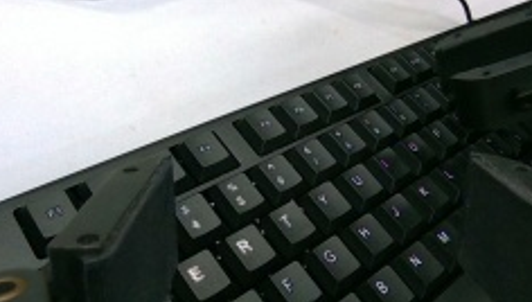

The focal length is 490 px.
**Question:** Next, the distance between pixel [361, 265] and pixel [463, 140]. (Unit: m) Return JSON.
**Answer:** {"result_m": 0.094}

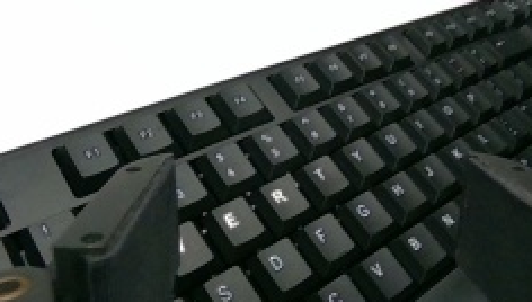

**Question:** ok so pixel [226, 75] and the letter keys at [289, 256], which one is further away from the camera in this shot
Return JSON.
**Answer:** {"result": "pixel [226, 75]"}

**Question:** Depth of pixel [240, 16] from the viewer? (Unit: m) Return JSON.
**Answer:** {"result_m": 0.249}

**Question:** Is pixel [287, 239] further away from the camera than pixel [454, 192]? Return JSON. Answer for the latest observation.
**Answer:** {"result": false}

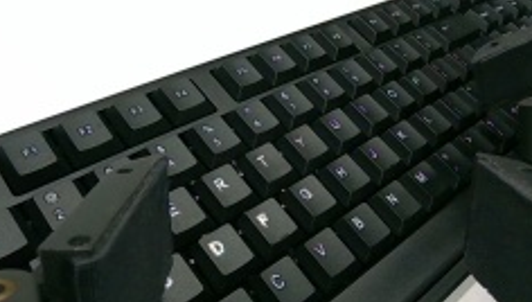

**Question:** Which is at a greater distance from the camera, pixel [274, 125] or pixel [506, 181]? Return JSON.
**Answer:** {"result": "pixel [274, 125]"}

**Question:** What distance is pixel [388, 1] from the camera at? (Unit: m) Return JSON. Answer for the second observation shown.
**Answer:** {"result_m": 0.294}

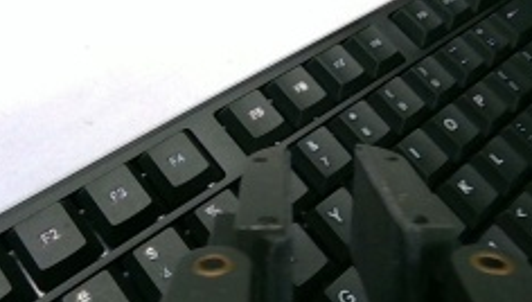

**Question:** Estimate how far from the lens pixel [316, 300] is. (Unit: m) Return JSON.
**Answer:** {"result_m": 0.129}

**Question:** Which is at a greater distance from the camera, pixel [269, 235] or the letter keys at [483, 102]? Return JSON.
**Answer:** {"result": "letter keys at [483, 102]"}

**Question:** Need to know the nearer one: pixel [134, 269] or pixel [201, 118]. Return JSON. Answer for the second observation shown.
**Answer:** {"result": "pixel [134, 269]"}

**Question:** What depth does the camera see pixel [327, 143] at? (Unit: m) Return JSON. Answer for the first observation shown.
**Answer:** {"result_m": 0.206}

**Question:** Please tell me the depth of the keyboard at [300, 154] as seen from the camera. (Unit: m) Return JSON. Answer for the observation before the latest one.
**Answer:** {"result_m": 0.181}

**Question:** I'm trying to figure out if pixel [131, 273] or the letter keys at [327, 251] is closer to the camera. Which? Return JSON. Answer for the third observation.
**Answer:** {"result": "pixel [131, 273]"}

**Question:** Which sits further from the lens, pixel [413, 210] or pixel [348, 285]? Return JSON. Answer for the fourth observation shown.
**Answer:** {"result": "pixel [348, 285]"}

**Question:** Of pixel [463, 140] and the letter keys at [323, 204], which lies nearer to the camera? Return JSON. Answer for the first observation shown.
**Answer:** {"result": "letter keys at [323, 204]"}

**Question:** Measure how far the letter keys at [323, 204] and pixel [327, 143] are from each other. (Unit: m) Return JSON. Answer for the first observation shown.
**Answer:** {"result_m": 0.034}

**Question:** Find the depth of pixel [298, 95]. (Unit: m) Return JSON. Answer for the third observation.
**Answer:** {"result_m": 0.200}

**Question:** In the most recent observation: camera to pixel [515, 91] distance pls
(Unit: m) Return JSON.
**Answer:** {"result_m": 0.180}

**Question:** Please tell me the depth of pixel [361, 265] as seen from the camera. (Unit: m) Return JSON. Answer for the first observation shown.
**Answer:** {"result_m": 0.172}

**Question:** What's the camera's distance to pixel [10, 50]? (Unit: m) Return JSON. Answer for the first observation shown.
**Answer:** {"result_m": 0.223}

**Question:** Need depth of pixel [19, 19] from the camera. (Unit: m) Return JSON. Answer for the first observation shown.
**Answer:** {"result_m": 0.238}

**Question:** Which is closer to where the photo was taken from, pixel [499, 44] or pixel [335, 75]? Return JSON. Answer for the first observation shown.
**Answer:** {"result": "pixel [499, 44]"}

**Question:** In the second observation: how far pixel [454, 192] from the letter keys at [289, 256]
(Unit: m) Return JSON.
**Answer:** {"result_m": 0.078}

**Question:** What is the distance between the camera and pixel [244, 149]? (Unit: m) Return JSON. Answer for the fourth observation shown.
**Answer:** {"result_m": 0.150}

